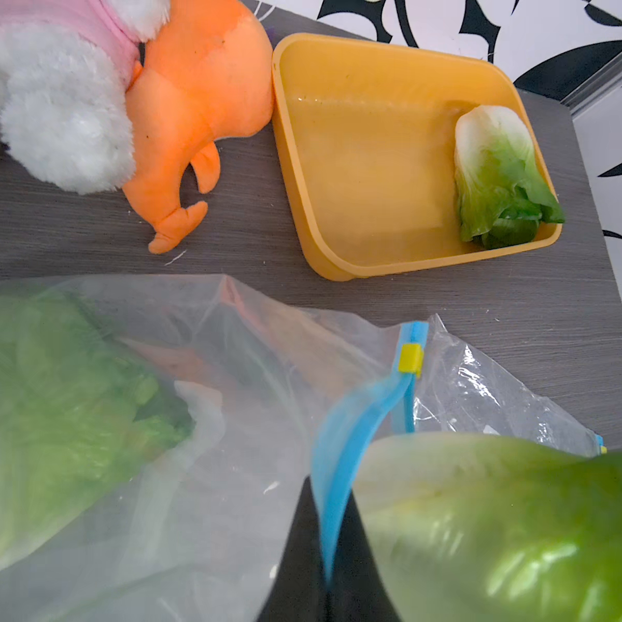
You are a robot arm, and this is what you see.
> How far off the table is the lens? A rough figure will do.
The camera is at 33 cm.
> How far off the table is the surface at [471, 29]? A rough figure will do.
Its height is 4 cm.
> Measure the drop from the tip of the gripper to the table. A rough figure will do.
I'd estimate 23 cm.
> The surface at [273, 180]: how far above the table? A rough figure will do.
It's 0 cm up.
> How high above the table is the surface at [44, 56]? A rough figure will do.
It's 10 cm up.
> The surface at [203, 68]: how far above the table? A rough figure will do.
Its height is 9 cm.
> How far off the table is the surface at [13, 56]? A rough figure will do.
It's 8 cm up.
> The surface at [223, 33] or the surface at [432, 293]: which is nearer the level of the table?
It's the surface at [432, 293].
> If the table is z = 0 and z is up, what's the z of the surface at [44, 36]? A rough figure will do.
Its height is 10 cm.
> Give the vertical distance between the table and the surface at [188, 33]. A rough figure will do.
It's 10 cm up.
